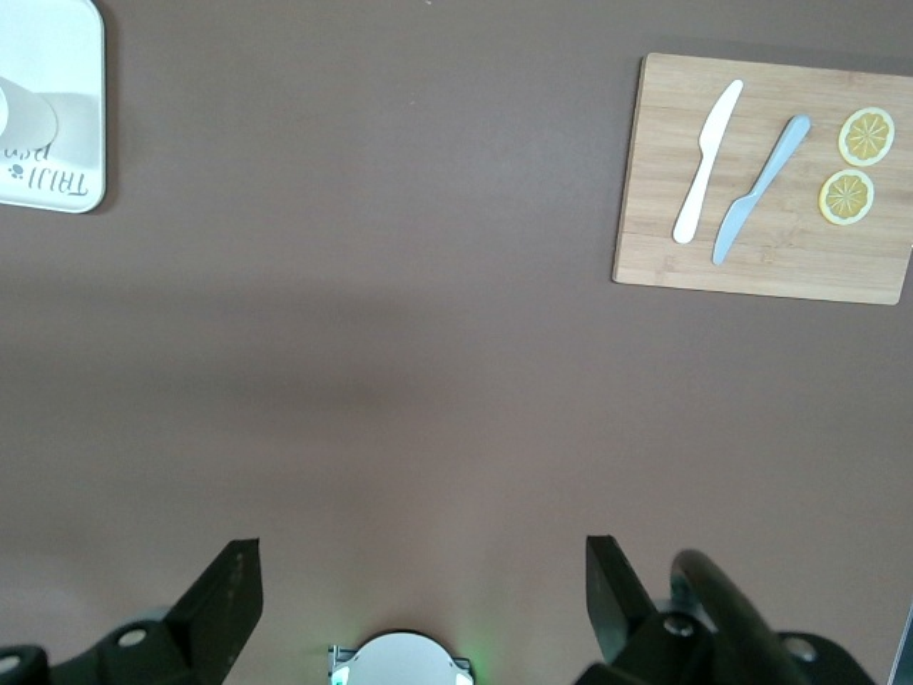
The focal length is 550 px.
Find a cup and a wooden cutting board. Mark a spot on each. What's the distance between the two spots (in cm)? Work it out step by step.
Cup: pixel (26, 114), depth ≈ 56.5 cm
Wooden cutting board: pixel (788, 253), depth ≈ 61.8 cm
Offset across the image ≈ 82.9 cm
Depth offset = 61.8 − 56.5 = 5.3 cm
Total distance = √(offset across the image² + depth offset²) = √(82.9² + 5.3²) = 83.1 cm
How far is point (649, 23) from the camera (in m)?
0.572
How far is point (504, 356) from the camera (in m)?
0.647
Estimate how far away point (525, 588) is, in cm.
71.6
